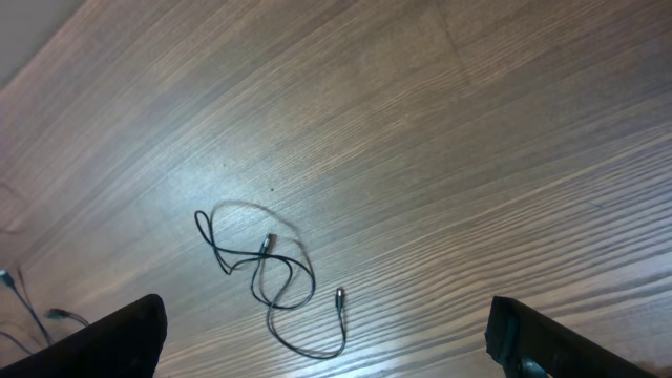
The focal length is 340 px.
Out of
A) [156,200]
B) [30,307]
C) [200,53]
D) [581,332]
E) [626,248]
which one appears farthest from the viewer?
[30,307]

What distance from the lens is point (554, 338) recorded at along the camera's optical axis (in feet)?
0.23

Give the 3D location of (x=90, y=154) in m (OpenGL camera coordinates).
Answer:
(-0.375, 0.052, -0.524)

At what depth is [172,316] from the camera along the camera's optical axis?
52.1 cm

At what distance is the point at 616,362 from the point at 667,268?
15.23 inches

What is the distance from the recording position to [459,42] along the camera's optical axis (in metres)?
0.35

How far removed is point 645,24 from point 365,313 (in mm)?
408

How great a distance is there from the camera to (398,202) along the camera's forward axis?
0.40m

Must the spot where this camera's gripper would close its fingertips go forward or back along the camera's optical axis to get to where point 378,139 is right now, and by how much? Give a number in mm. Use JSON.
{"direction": "forward", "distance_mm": 297}

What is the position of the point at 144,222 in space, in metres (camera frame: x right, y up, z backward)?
(-0.284, -0.051, -0.511)

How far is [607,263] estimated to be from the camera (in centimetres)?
34.3

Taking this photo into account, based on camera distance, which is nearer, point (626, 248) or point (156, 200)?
point (626, 248)

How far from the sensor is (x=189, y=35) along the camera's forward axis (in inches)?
17.49

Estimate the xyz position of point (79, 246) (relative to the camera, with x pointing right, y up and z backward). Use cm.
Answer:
(-42.0, -9.6, -55.9)

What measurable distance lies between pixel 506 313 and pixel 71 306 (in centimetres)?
72.3

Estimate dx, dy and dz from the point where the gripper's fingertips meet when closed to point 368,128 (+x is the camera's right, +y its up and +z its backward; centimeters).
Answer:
(4.1, 10.4, -29.9)

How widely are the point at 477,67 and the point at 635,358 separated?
0.34m

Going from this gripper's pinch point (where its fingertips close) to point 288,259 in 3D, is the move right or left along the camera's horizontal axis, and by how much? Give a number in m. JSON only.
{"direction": "left", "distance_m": 0.056}

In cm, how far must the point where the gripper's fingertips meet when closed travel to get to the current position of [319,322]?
38.1

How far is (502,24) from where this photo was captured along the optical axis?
340 millimetres

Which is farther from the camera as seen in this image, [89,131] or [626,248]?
[89,131]

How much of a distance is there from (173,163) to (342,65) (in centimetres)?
27.3

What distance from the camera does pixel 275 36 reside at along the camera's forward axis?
0.41 metres

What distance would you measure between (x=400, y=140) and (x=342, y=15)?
6.14 inches

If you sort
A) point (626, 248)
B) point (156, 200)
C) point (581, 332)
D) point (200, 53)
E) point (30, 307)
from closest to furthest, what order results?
point (626, 248), point (581, 332), point (200, 53), point (156, 200), point (30, 307)

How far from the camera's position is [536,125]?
34.4 centimetres

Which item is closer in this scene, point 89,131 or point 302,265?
point 302,265
